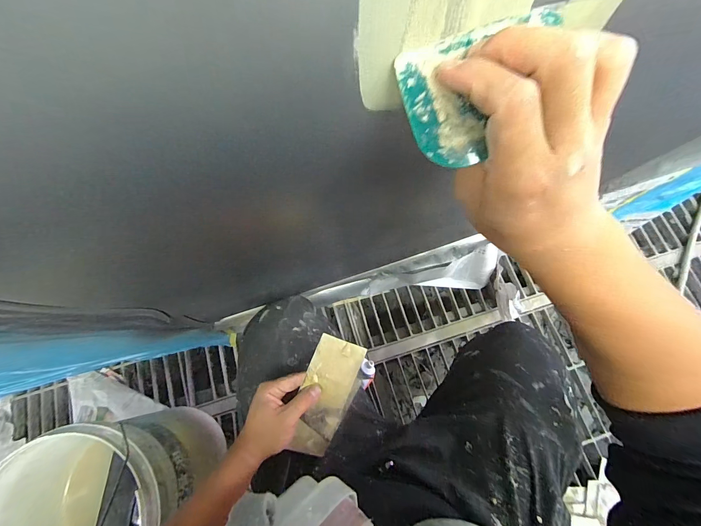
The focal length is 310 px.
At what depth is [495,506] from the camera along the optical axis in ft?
1.481

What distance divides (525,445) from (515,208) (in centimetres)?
46.2

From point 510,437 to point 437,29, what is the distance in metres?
0.539

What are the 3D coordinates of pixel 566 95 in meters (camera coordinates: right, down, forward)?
(0.097, -0.075, 0.141)

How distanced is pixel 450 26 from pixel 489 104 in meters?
0.055

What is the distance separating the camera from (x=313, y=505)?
0.405 ft

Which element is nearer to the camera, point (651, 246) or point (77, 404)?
point (77, 404)

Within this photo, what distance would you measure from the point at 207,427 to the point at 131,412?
0.233 meters

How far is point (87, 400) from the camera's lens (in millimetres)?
827

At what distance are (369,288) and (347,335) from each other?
0.764 ft

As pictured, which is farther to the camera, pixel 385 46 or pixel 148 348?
pixel 148 348

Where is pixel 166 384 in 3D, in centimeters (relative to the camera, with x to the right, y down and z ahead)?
(-51.5, 34.3, 88.3)

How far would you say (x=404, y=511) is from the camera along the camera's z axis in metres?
0.463

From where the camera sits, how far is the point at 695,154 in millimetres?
528

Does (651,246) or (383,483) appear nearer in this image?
(383,483)

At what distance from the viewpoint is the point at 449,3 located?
6.23 inches

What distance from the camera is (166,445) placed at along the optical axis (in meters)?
0.613

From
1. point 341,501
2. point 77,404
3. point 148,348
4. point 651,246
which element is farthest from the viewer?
point 651,246

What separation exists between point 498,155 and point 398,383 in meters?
1.043

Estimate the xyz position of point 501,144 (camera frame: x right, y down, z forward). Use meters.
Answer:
(0.075, -0.058, 0.156)

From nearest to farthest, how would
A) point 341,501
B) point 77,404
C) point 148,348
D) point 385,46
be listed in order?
point 341,501, point 385,46, point 148,348, point 77,404

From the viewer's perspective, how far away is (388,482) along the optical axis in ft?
1.590

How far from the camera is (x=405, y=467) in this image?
0.492 m
